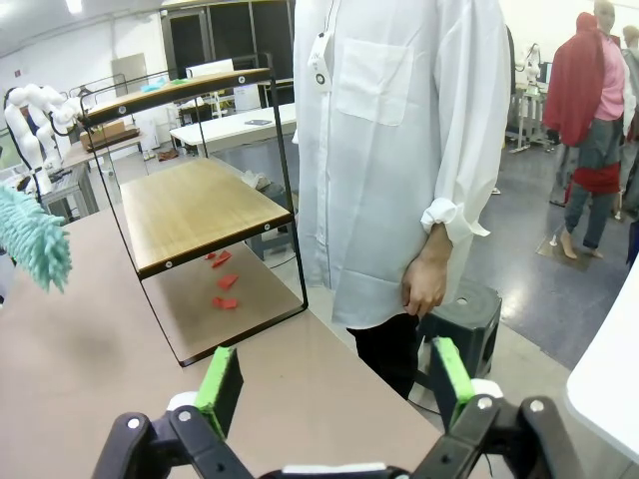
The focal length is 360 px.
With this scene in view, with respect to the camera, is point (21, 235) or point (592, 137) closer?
point (21, 235)

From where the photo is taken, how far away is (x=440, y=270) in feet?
1.820

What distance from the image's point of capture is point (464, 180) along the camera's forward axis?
48.2 cm

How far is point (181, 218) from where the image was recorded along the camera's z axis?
1.569 ft

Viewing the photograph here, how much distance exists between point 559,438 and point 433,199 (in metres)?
0.528

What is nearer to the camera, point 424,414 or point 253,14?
point 424,414

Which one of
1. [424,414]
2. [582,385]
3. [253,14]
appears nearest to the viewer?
[582,385]

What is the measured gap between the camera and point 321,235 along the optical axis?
71.8 centimetres

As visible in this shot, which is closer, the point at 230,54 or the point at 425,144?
the point at 425,144

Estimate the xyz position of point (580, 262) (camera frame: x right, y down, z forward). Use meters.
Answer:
(1.642, 0.091, 1.851)

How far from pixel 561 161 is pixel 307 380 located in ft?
9.849

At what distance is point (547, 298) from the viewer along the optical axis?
1642 mm

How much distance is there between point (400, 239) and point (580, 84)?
1.751 meters

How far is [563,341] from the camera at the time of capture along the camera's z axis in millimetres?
1377

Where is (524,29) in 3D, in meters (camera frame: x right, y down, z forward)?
(2.547, -2.732, 3.361)

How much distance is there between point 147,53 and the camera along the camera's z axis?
496.2 cm

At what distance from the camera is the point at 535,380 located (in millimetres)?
1235

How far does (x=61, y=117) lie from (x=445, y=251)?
7.839 ft

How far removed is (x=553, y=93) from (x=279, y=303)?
1.982m

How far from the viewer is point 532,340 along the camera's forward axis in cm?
142.4

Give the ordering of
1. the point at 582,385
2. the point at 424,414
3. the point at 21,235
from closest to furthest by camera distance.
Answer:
the point at 582,385 < the point at 21,235 < the point at 424,414

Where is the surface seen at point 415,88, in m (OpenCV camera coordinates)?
(0.144, -0.241, 0.492)

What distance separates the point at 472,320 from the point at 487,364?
0.385m
